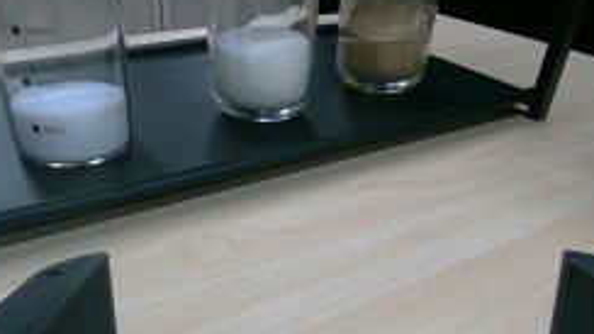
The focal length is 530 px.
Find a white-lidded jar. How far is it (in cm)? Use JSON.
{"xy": [261, 30], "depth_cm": 26.4}
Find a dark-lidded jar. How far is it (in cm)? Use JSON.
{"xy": [57, 62], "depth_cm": 22.1}
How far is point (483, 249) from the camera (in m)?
0.224
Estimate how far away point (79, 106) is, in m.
0.234
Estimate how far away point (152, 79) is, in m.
0.353
